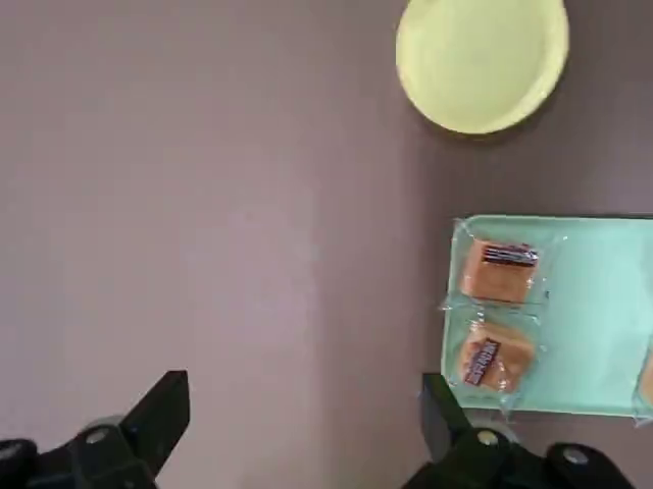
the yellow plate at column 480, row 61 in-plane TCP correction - right 178 millimeters, up 229 millimeters
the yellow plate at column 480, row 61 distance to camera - 454 millimeters
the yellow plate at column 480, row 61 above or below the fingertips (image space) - above
